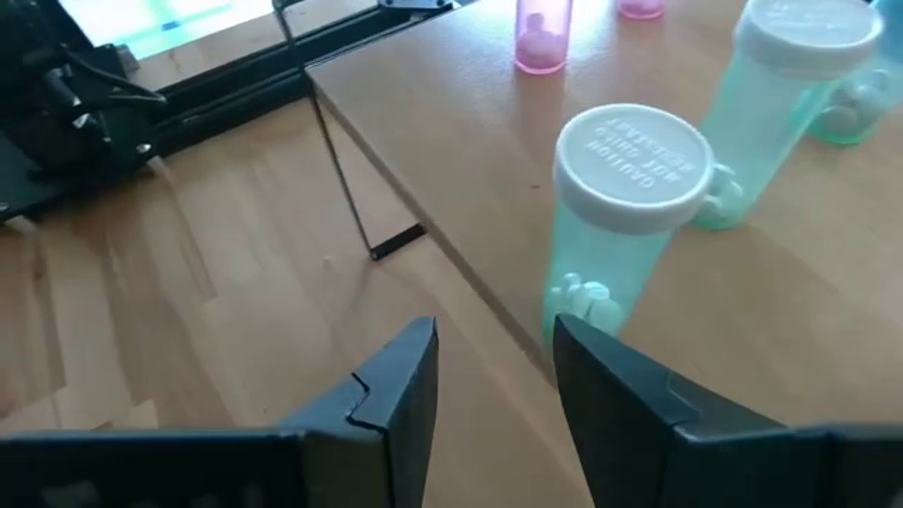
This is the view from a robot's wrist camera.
[request] Suppose the lens is sharp at the distance of the cap at pixel (635, 160). Is the pink bottle at pixel (541, 33) blurry from being behind the focus or in front of the focus?
[reply] behind the focus
[request] To back away from the cap at pixel (635, 160), should the gripper move toward the right or left side of the image?
[reply] left
[request] In a selfie-style mirrored version of this photo, is the cap at pixel (635, 160) on the left side?
[reply] yes
